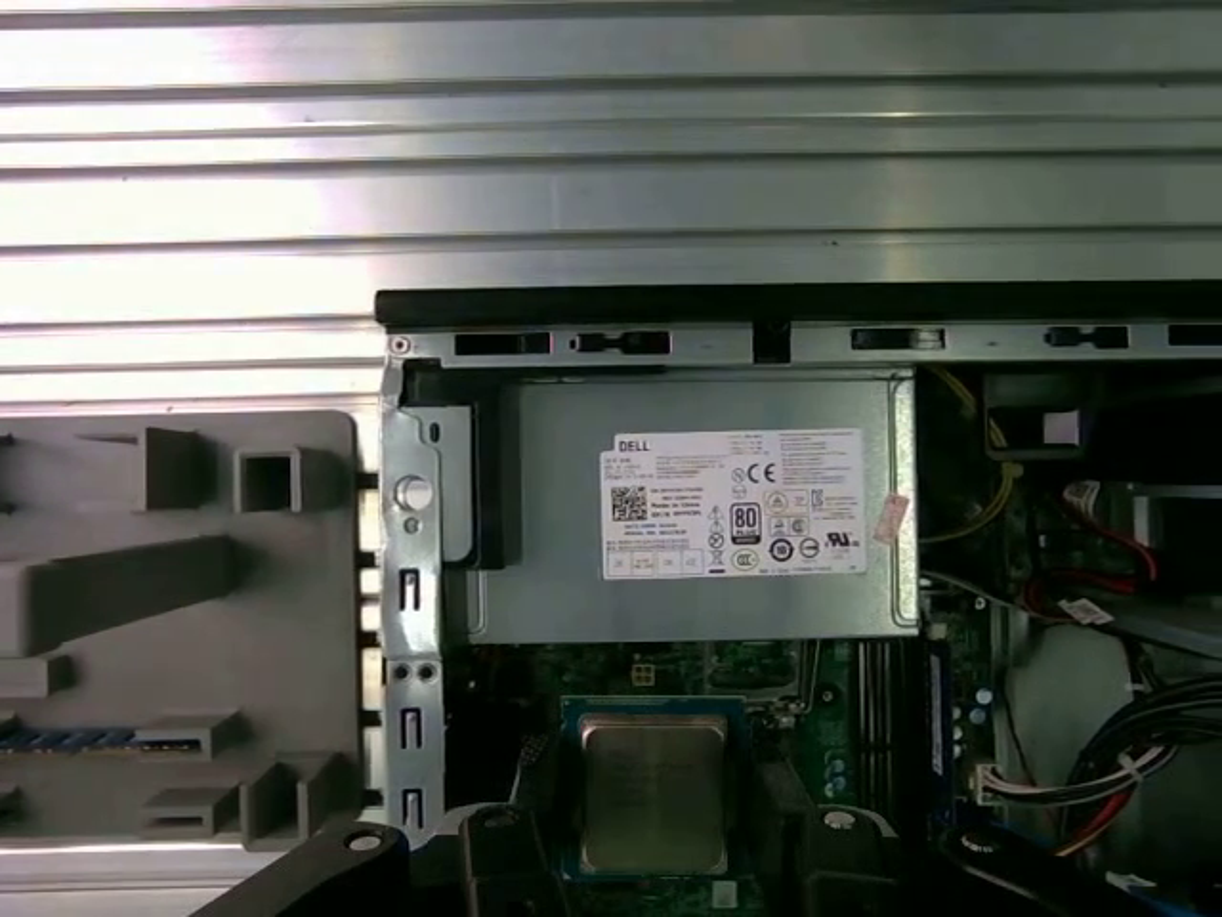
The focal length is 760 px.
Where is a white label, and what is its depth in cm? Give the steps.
Location: (739, 501)
Edge pixels: (603, 507), (862, 500)
Size in pixels = sqrt((862 - 603)^2 + (507 - 500)^2) = 259 px
Physical size: about 7.6 cm
Distance from the camera = focal length * physical size / size in pixels = 760 * 7.6 / 259 = 22.3 cm
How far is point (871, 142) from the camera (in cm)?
38.4
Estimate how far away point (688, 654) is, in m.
0.36
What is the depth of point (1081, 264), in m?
0.38
